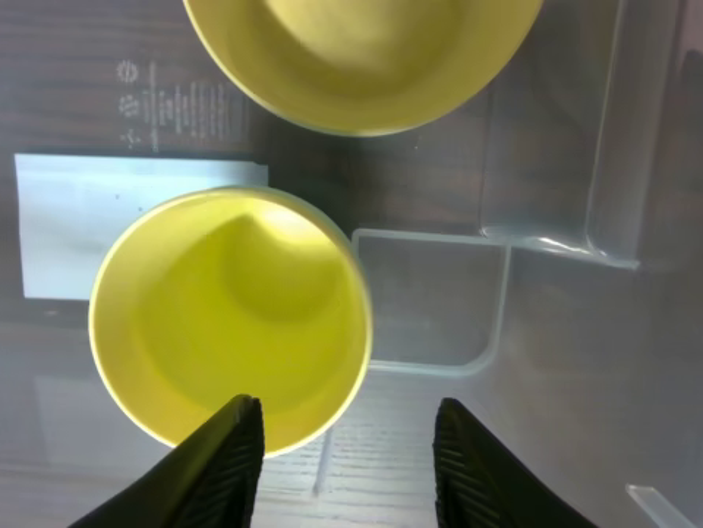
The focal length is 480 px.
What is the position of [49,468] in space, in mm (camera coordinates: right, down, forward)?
(-169, 114, 260)

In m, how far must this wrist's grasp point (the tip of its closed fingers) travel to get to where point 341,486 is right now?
0.187

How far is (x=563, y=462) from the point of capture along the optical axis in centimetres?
25.6

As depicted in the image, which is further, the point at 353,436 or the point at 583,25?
the point at 353,436

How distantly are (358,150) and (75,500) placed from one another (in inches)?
9.80

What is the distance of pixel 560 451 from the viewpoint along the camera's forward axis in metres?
0.255

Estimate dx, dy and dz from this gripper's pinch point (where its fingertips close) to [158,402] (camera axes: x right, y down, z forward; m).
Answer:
(-0.062, 0.012, 0.062)

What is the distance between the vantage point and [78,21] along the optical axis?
0.214m

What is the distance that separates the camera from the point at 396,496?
0.262m

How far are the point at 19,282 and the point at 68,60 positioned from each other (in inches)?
4.45

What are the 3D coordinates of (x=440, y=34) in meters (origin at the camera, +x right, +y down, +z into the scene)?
(0.038, -0.099, 0.204)

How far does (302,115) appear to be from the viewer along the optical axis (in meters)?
0.165

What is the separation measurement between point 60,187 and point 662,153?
0.951 feet

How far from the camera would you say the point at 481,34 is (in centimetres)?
18.3

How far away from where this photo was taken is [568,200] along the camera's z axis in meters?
0.229

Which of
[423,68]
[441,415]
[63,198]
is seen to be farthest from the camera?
[63,198]

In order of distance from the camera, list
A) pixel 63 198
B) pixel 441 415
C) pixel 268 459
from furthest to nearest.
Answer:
pixel 268 459, pixel 63 198, pixel 441 415

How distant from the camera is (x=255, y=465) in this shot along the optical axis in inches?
3.65

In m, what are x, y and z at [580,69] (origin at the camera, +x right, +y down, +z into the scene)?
(0.105, -0.089, 0.218)

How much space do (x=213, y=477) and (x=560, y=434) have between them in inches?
9.26

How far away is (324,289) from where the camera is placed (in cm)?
22.6

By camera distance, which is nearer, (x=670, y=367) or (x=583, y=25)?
(x=583, y=25)

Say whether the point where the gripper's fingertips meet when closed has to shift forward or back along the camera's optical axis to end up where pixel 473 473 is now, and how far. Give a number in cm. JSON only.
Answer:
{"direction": "back", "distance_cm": 2.6}

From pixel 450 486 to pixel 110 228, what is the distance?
0.210 m

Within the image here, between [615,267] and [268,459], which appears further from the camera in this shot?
[268,459]

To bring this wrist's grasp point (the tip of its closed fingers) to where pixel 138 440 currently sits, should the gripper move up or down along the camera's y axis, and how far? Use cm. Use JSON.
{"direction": "down", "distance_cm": 6.2}

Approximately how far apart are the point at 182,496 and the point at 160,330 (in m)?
0.120
